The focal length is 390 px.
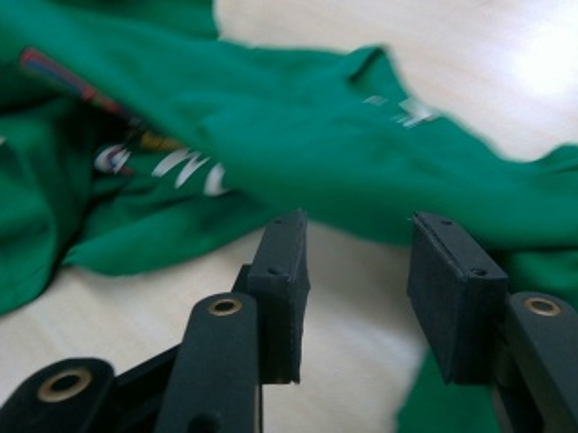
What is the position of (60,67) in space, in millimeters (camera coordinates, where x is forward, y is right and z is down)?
(192, -106, -70)

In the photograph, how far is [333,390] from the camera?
0.503ft

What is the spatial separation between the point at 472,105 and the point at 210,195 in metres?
0.15

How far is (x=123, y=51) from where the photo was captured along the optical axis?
20.1cm

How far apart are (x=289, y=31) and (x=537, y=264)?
219 mm

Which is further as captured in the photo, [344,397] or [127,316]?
[127,316]

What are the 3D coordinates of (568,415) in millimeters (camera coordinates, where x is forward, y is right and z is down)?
(44, 34, 24)

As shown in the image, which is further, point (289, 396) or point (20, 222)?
point (20, 222)

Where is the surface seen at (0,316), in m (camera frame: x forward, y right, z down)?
(0.201, -0.139, 0.049)

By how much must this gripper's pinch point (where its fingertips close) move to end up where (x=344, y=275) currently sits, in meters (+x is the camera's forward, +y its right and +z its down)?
(0.065, 0.006, 0.020)

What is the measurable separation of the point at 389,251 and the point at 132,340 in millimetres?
122

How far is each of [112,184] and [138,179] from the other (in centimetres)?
1.6

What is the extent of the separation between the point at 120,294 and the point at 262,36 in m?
0.19

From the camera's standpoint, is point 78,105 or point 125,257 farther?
point 78,105

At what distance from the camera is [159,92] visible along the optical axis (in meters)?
0.19

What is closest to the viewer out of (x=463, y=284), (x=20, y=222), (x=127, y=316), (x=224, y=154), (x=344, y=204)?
(x=463, y=284)

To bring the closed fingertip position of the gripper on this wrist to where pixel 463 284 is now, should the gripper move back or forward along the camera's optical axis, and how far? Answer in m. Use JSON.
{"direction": "back", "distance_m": 0.043}

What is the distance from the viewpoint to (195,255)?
7.48 inches

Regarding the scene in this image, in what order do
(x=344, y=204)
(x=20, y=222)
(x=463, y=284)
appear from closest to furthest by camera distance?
(x=463, y=284) → (x=344, y=204) → (x=20, y=222)

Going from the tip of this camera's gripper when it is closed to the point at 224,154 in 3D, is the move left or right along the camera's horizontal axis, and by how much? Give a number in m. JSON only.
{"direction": "left", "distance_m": 0.045}

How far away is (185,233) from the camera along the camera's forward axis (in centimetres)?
18.8

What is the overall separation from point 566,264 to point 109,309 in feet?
0.63

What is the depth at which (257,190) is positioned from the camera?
164 mm

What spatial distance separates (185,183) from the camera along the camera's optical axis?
0.640 ft

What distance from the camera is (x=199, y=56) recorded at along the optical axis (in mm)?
206

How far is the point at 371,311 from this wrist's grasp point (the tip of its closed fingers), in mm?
66

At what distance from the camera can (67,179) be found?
209 mm
